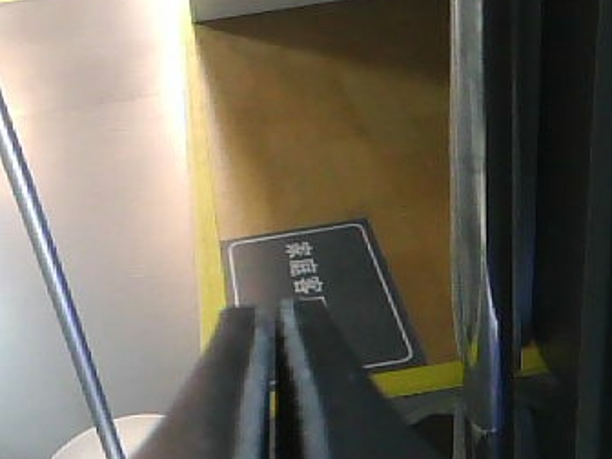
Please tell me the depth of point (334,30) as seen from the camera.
approx. 2.77 metres

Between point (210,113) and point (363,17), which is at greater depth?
point (363,17)

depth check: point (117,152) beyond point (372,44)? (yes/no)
no

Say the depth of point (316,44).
approx. 2.68 metres

